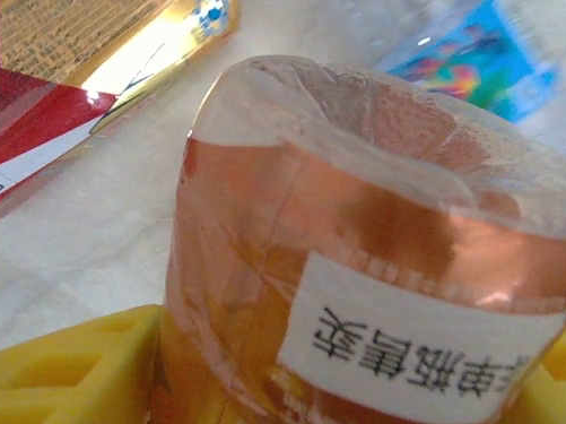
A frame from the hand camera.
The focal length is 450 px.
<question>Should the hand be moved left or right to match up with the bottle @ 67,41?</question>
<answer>Hmm, left.</answer>
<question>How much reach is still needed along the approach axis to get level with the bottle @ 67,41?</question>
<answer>About 8.1 centimetres, forward only.</answer>
